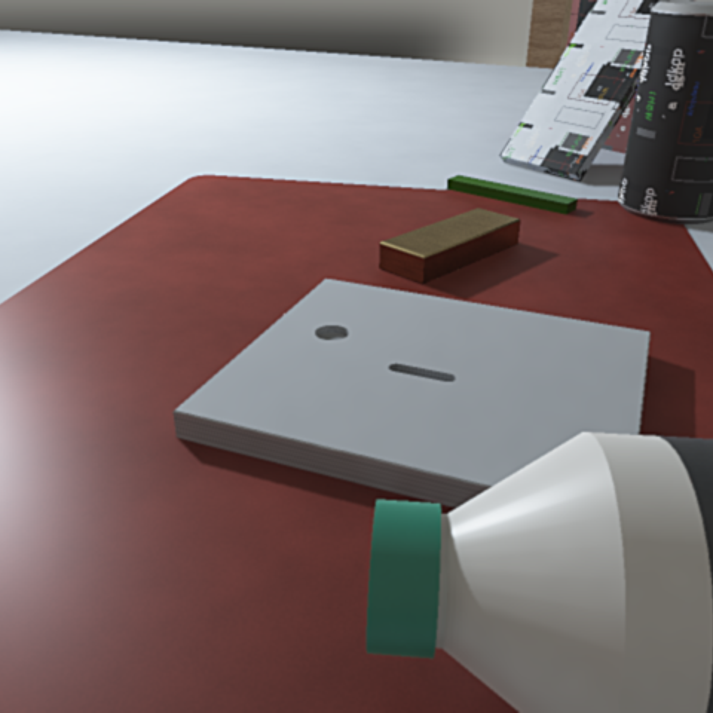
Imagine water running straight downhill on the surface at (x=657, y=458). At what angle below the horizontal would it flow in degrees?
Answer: 4 degrees.
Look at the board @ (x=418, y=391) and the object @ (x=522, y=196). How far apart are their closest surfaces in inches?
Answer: 7 inches.
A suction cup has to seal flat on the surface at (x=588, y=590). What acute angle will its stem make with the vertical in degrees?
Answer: 55 degrees.
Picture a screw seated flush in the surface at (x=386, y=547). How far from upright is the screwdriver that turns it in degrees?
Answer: 25 degrees.
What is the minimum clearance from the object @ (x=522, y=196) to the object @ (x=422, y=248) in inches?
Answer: 3 inches.
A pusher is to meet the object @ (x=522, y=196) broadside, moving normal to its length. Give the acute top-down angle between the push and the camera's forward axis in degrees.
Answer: 39 degrees.
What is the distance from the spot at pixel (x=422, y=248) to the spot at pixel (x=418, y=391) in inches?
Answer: 5 inches.
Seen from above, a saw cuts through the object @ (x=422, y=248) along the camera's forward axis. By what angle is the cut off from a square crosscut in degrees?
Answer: 46 degrees.
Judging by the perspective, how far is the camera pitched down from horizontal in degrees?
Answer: 28 degrees.
